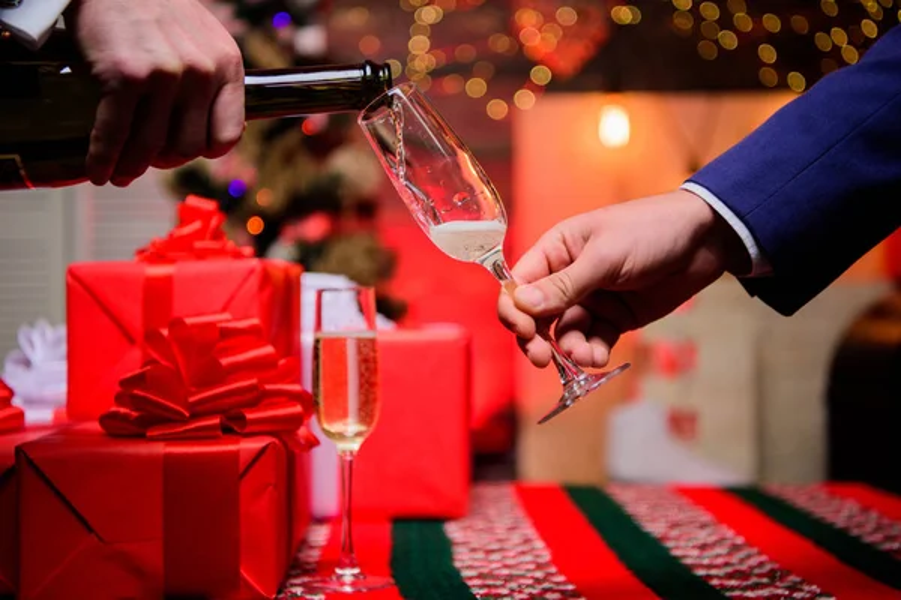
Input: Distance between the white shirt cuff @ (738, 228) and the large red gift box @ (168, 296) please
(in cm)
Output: I'd say 42.1 centimetres.
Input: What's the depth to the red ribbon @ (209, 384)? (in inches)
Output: About 38.2 inches.
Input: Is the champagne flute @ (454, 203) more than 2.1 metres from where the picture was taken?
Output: nope
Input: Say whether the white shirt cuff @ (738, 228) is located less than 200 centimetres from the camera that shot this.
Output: yep
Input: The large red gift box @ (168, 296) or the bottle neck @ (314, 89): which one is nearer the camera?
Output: It looks like the bottle neck is nearer.
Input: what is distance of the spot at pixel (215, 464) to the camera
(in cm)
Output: Depth: 92.8 centimetres.
